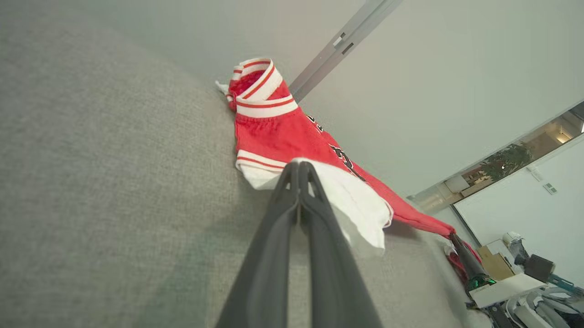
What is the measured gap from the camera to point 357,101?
0.70m

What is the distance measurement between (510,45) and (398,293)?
0.82 metres

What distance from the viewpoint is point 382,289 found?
0.23 meters

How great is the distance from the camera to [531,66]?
699mm

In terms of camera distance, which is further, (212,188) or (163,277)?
(212,188)

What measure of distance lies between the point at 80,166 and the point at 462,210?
428.9 cm

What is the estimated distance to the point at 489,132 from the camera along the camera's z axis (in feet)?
3.04

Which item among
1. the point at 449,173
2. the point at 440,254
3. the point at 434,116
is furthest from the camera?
the point at 449,173

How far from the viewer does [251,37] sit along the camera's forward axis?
19.54 inches

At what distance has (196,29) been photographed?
46.3 centimetres

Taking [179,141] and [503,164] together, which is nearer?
[179,141]

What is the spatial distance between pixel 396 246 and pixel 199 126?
0.33 metres

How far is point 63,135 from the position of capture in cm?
11.4

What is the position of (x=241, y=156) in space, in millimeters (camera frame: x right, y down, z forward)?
(-44, 0, 197)

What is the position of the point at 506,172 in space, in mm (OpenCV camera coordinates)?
(3259, 238, 3264)

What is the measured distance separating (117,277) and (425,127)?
3.159 feet

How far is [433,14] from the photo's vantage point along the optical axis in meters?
0.54
